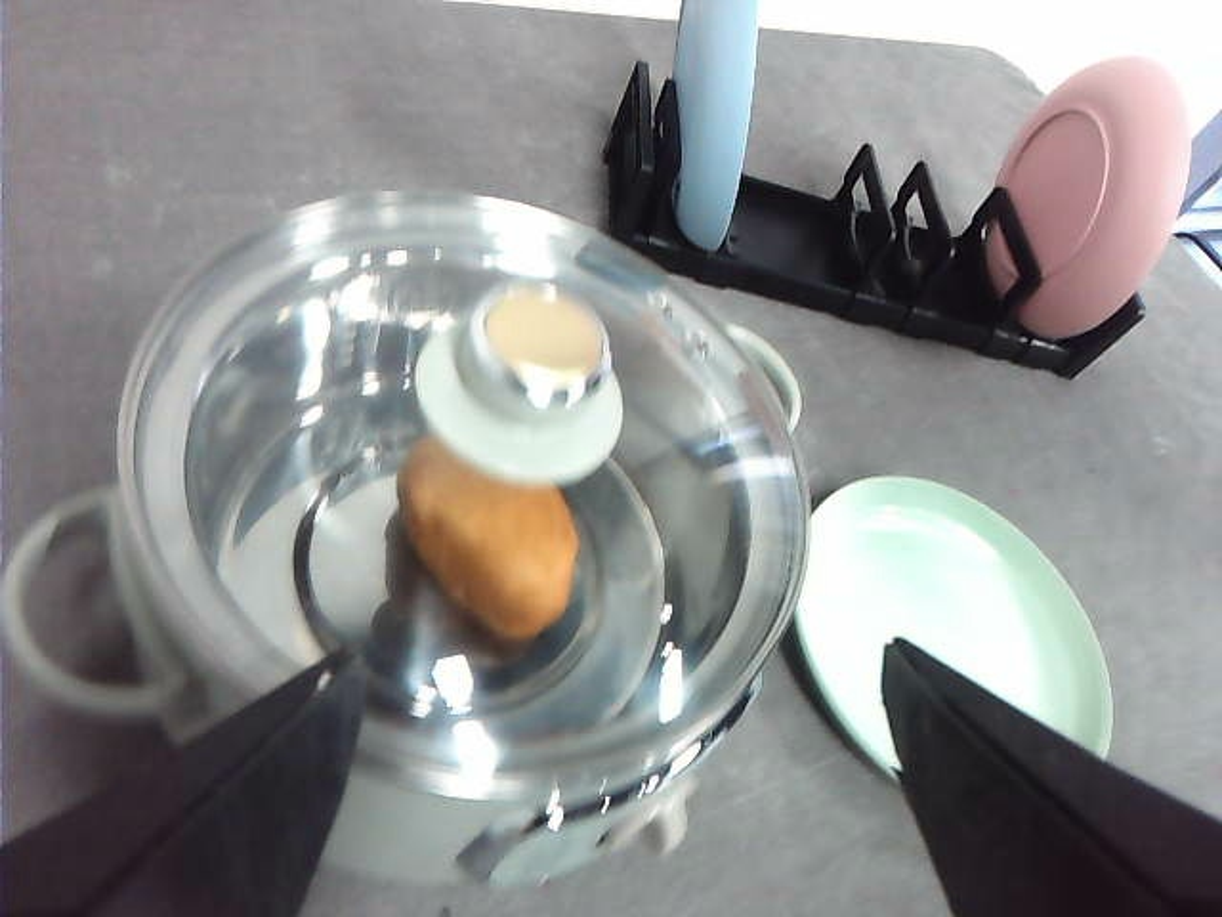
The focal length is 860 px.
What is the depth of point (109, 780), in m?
0.335
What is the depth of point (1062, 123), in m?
0.637
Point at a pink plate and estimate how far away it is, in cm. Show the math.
Position in the image: (1093, 190)
Opposite edges: (1083, 68), (1112, 313)
Apparent span = √((1112 - 1083)² + (313 - 68)²) = 247 px
Physical span ≈ 17.6 cm
Distance = focal length · physical span / apparent span = 860 · 17.6 / 247 = 61.3 cm
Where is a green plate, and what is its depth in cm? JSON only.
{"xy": [955, 612], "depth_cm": 53.2}
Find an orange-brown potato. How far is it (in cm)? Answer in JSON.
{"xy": [489, 539], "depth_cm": 33.4}
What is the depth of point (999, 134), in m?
0.931
